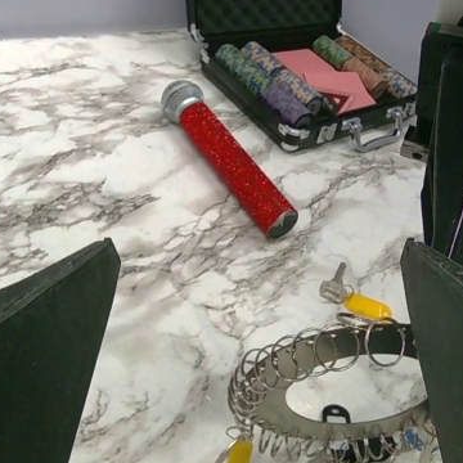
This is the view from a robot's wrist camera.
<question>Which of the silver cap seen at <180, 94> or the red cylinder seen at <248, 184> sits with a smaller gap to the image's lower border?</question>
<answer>the red cylinder</answer>
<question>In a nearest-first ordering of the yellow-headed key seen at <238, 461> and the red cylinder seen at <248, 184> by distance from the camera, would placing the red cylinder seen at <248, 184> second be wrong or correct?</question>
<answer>correct</answer>
